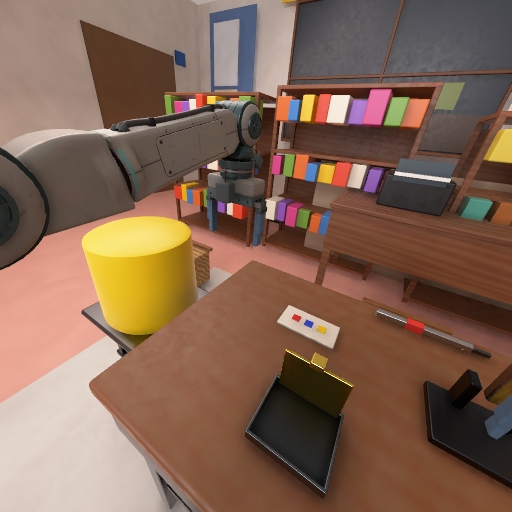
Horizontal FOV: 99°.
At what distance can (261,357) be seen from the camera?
0.491 metres

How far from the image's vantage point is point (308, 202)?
2.528 metres

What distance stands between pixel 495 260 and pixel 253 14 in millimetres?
4829

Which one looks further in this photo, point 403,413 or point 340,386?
point 403,413

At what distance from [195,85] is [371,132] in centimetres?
415.4

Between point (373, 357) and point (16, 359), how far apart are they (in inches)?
72.91

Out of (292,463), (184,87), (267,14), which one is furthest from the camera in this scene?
(184,87)

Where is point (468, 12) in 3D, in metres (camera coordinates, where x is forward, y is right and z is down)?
(2.491, 2.432, -2.787)

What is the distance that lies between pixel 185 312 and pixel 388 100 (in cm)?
193.5

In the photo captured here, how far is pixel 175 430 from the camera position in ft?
1.184

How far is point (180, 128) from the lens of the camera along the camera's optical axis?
26.6 centimetres

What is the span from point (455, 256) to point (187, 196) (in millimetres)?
2676

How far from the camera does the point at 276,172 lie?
2.259 m

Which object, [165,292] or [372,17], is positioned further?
[372,17]

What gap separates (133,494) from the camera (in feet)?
2.719

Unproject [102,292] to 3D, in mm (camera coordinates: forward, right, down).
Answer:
(788, -556, 132)

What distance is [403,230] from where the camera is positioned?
141.8 cm

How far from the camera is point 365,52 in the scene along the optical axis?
3.060 m

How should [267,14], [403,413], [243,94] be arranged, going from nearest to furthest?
[403,413]
[243,94]
[267,14]

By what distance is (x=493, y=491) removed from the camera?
0.326m

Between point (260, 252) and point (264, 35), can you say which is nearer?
point (260, 252)

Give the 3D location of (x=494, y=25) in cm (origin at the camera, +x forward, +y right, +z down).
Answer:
(243.4, 266.9, -257.9)

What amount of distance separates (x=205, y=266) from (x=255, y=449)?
164.4 cm
